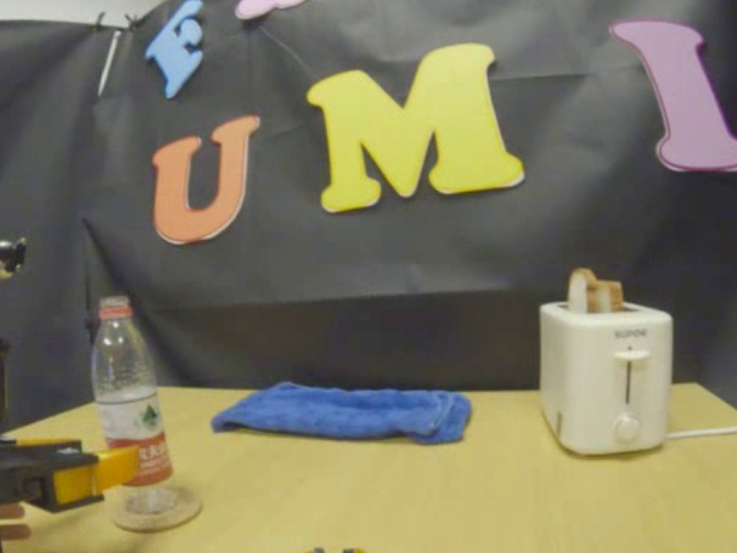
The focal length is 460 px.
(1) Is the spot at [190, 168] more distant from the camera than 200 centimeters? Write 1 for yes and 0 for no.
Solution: 0
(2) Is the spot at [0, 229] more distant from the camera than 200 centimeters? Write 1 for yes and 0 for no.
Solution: 0
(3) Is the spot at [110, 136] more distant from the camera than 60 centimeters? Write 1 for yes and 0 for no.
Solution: 1
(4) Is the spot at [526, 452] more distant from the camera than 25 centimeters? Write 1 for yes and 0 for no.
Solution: 1
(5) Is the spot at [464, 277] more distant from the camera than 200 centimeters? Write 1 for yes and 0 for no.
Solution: 0
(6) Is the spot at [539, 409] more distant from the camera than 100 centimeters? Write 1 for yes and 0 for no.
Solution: 0
